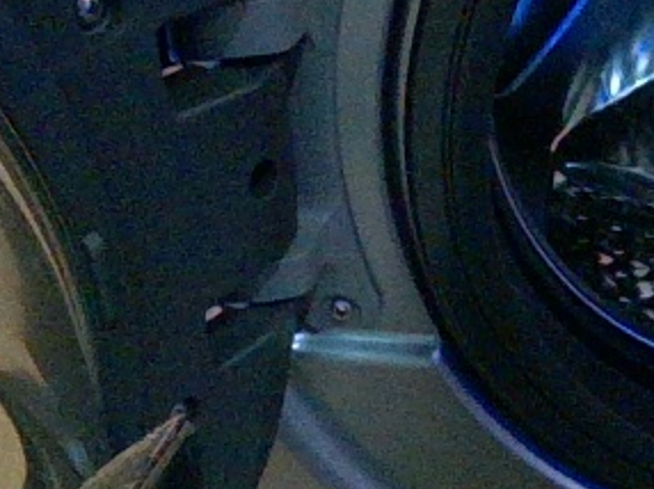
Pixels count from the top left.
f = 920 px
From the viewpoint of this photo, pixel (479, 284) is 33 centimeters away.
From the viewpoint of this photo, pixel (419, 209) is 32 centimeters away.
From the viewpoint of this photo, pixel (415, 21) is 28 centimeters away.
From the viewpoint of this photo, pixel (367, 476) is 38 centimeters away.
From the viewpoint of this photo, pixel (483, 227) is 32 centimeters away.
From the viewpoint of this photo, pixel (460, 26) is 28 centimeters away.
